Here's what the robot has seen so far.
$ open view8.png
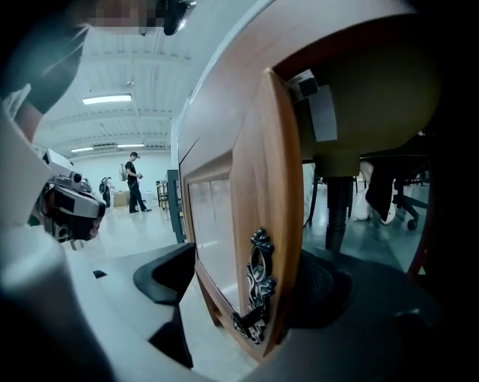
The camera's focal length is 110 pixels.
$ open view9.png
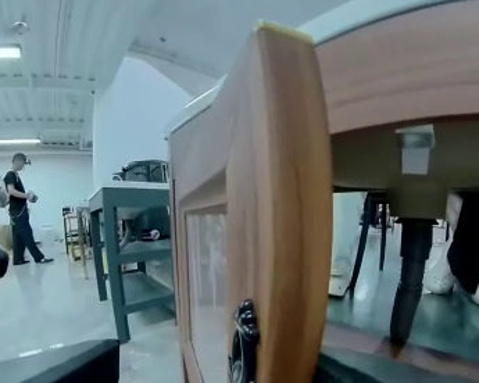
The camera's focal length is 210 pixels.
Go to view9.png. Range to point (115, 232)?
79.4 cm.
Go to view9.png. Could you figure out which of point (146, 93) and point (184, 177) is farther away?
Point (146, 93).
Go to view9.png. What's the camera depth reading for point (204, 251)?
25.3 cm.
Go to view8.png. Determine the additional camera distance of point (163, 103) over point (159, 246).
121.1 cm.
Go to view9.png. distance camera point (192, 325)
26.6 cm.
